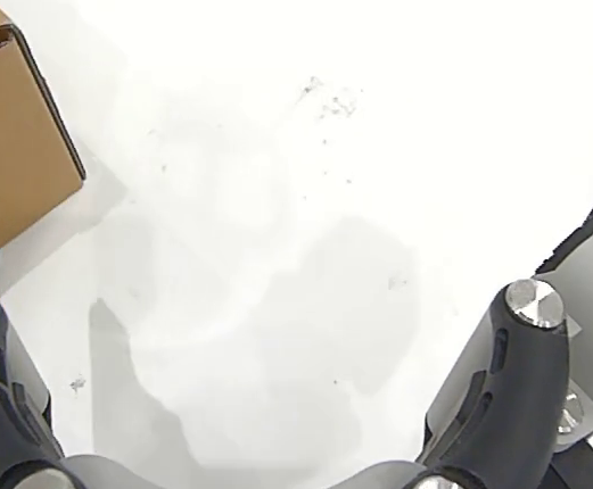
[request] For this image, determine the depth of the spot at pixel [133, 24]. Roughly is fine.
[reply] 23 cm.
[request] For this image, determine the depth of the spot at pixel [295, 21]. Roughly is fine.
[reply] 24 cm.
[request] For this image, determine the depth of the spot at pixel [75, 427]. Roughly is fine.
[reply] 18 cm.
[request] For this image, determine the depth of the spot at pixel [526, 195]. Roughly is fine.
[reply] 22 cm.
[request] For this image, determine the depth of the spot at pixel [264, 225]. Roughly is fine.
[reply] 20 cm.
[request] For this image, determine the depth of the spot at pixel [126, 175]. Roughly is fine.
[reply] 21 cm.
